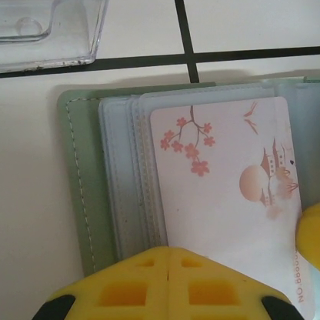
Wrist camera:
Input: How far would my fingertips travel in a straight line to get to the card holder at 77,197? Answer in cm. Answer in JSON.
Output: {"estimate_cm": 3.5}
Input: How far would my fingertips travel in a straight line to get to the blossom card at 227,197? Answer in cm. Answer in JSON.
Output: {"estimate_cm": 3.0}
